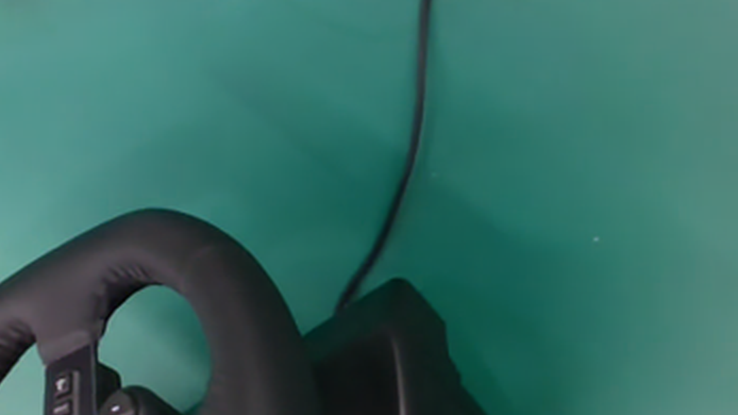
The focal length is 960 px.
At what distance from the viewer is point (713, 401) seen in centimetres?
43.1

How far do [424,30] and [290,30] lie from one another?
63mm

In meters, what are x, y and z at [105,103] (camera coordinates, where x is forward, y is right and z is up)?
(0.484, -0.135, 0.054)

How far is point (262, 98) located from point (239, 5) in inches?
1.76

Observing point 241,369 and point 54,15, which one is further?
point 54,15

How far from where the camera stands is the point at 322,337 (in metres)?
0.413

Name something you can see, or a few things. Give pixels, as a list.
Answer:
- thin black cable (420, 84)

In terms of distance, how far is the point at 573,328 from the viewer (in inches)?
17.37

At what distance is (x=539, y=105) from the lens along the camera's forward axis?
0.423 m

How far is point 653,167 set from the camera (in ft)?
1.363

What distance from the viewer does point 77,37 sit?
480 mm

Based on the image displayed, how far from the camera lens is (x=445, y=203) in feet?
1.460

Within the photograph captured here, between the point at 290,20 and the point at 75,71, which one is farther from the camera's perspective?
the point at 75,71

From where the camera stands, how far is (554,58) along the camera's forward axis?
0.416m

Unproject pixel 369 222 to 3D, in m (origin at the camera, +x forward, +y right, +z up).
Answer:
(0.458, 0.000, -0.007)

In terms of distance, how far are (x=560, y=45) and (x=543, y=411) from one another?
0.167 m

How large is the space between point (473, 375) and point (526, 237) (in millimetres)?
73
